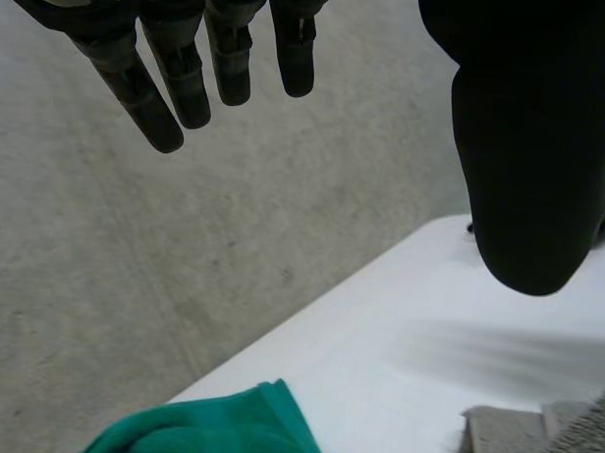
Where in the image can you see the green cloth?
(207, 436)

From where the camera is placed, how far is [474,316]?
17.61 inches

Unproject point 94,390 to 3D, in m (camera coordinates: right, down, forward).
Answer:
(-0.286, 0.227, 0.526)

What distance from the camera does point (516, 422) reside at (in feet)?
0.861

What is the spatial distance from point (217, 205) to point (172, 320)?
0.193 metres

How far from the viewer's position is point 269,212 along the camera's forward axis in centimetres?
69.0

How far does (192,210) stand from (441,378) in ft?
1.394

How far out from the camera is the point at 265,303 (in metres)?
0.678

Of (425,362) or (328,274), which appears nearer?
(425,362)

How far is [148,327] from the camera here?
1.860 feet

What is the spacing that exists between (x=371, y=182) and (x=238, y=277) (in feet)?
1.182

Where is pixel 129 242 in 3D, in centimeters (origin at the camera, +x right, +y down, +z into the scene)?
(-24.9, 2.3, 55.3)

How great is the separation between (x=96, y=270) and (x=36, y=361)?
0.132 m

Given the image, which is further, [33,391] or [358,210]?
[358,210]

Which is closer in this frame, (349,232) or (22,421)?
(22,421)

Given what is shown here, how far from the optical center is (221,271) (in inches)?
24.94

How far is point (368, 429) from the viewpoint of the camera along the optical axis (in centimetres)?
34.3

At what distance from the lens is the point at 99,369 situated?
52.9cm
